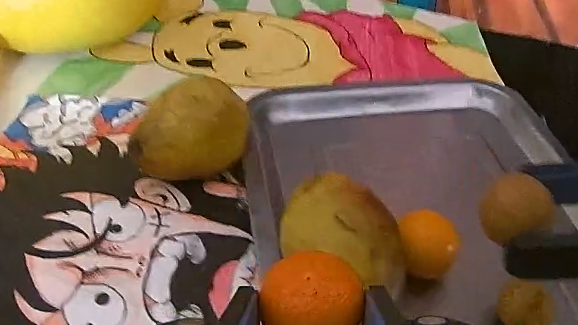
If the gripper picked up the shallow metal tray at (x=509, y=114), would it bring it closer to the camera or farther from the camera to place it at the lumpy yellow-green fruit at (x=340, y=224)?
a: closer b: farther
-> a: closer
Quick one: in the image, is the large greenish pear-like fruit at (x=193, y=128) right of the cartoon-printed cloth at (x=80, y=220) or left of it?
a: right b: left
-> a: right
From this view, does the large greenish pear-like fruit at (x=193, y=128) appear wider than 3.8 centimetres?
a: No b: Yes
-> b: Yes
